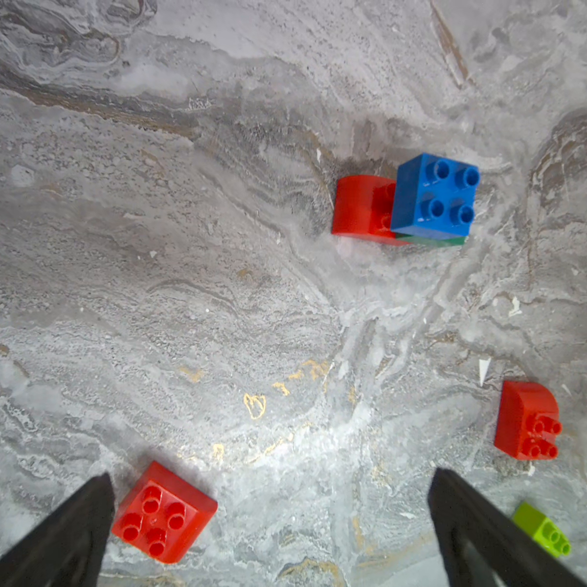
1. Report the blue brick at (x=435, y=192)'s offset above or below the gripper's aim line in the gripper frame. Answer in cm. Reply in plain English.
The TCP, moving up or down in the gripper's frame to center on the blue brick at (x=435, y=192), needs to go 6.1 cm up.
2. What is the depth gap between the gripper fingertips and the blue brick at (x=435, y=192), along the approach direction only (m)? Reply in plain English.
Along the gripper's pointing direction, the blue brick at (x=435, y=192) lies ahead of the fingertips by 0.095 m.
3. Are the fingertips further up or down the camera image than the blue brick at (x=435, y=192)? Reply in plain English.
The fingertips are further down in the camera image.
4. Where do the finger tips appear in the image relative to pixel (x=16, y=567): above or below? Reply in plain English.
The finger tips appear above pixel (x=16, y=567) in the image.
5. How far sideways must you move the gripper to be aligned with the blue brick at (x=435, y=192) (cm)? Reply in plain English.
The left-right offset of the blue brick at (x=435, y=192) with respect to the end effector is 7.6 cm to the right.
